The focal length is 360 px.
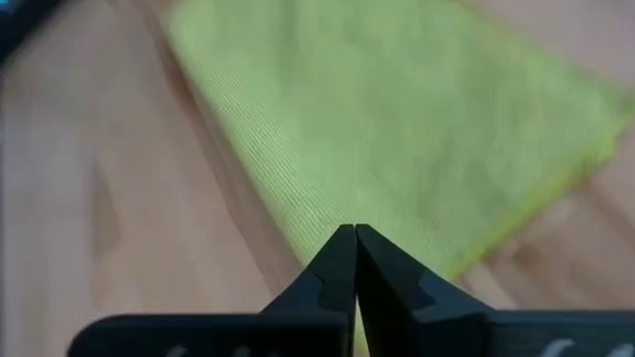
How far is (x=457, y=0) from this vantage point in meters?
0.201

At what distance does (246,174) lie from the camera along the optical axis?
22.3 cm

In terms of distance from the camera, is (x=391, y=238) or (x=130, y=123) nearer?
(x=391, y=238)

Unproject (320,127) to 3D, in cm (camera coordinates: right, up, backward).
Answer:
(0.2, 3.0, -21.2)

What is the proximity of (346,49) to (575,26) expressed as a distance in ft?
0.393

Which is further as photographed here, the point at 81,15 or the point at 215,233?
the point at 81,15

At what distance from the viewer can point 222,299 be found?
201 mm

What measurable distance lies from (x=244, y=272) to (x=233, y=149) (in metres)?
0.081

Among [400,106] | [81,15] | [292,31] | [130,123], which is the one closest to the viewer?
[400,106]

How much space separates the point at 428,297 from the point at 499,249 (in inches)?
4.21

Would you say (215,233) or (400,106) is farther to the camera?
(215,233)

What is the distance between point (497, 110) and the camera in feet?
0.560

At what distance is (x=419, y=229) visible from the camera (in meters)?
0.168

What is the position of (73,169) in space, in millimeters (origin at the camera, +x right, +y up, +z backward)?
(-212, 8, -309)

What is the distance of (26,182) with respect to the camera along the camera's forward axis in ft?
1.099

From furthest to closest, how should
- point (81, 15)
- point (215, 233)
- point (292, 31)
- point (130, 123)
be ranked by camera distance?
1. point (81, 15)
2. point (130, 123)
3. point (292, 31)
4. point (215, 233)

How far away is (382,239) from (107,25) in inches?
16.02

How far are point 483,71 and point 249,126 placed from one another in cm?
14.3

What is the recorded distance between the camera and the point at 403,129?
0.619 ft

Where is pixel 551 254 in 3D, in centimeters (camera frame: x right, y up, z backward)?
(9.5, -3.1, -14.2)

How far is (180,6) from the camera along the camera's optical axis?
1.067 ft

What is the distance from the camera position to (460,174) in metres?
0.168

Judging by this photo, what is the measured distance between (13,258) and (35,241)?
0.091 ft
